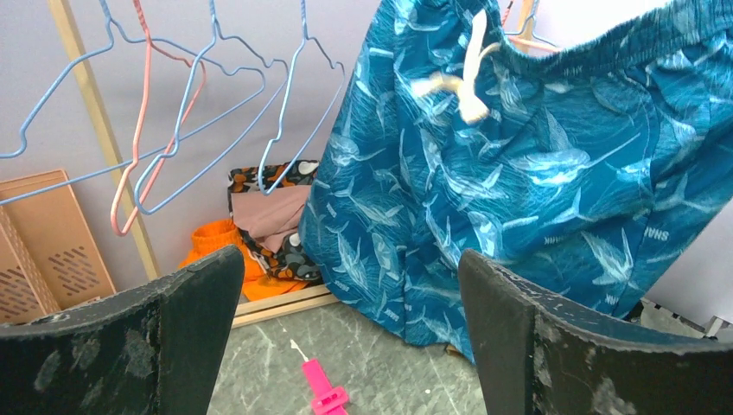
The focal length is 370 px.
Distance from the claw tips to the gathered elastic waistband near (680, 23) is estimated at 31 cm.
